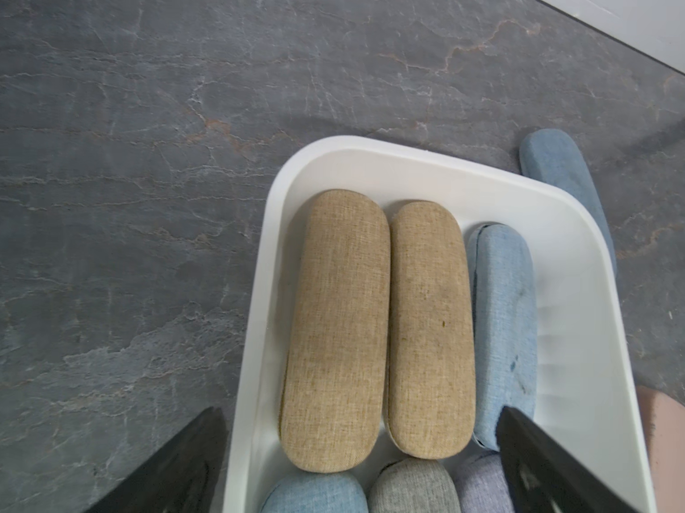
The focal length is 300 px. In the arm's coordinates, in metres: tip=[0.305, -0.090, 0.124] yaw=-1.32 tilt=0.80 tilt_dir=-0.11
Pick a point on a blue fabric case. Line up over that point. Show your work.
Blue fabric case: at (557, 170)
Spot straight below the gripper: (314, 382)
Error right in the picture ≈ 0.230 m
Error up in the picture ≈ 0.168 m
Picture right, in the arm's axes = (cos(yaw), sin(yaw)) = (cos(-1.32), sin(-1.32)) = (0.248, -0.969)
Picture up, in the arm's axes = (-sin(yaw), cos(yaw)) = (0.969, 0.248)
Move = error right × picture right + error up × picture up = 0.230 × (0.248, -0.969) + 0.168 × (0.969, 0.248) = (0.220, -0.181) m
Target = tip + move = (0.305, -0.090) + (0.220, -0.181) = (0.525, -0.271) m
Length of the move = √(0.220² + (-0.181)²) = 0.285 m
Lined up to begin with (within 0.02 m)? 0.285 ≥ 0.02, so no
